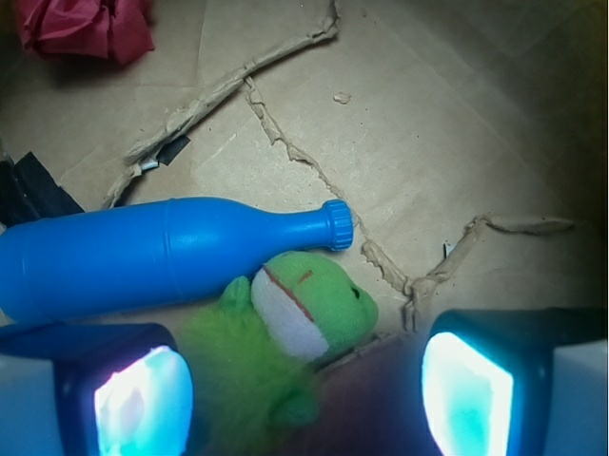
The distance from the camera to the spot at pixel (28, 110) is one hundred twenty-five millimetres.
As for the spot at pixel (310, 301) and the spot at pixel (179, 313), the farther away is the spot at pixel (179, 313).
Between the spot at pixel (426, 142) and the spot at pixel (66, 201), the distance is one hundred forty-one millimetres.
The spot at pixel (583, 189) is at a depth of one hundred four millimetres.
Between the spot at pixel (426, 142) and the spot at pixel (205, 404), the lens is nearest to the spot at pixel (205, 404).
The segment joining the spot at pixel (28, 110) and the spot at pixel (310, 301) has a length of one hundred forty-four millimetres.
